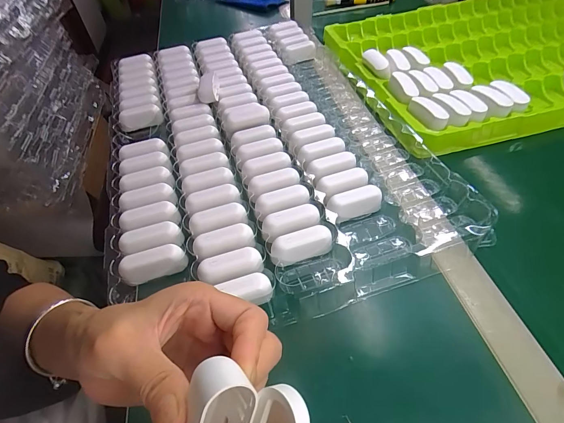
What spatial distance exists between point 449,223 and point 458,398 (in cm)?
53.1

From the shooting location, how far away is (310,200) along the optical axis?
34.2cm

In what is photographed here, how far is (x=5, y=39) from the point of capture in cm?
67.9

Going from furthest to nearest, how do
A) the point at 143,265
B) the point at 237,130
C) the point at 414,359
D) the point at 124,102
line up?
1. the point at 414,359
2. the point at 124,102
3. the point at 237,130
4. the point at 143,265

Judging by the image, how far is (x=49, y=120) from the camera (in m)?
0.807

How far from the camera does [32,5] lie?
2.546 ft

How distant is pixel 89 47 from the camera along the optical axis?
2.192 m

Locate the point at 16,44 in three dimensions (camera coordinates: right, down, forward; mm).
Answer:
(-623, -393, 711)

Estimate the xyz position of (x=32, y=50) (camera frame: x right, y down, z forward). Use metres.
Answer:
(-0.632, -0.407, 0.768)

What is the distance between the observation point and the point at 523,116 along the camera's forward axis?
1.372 feet

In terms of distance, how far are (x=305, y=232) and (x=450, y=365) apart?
591 mm

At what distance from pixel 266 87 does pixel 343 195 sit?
0.253 metres

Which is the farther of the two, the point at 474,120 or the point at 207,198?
the point at 474,120

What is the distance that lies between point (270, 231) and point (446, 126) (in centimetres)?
27.3

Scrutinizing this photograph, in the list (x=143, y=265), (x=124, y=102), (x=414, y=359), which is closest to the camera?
(x=143, y=265)

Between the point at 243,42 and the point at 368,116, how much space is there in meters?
0.304

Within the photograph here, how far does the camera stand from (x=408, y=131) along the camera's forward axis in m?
0.407

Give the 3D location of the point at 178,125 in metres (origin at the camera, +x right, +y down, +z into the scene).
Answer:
(-0.146, -0.121, 0.432)

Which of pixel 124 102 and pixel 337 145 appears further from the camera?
pixel 124 102

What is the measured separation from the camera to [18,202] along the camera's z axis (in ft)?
2.512

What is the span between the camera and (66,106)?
90.2 cm

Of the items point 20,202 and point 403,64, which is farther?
point 20,202

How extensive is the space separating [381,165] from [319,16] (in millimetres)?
544
